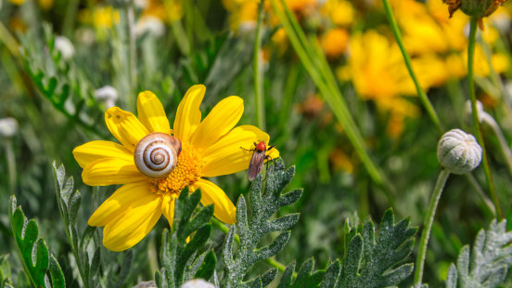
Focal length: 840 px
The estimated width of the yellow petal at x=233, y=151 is 0.010 m.
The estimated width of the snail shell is 0.011 m.
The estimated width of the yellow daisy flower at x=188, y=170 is 0.046 m.
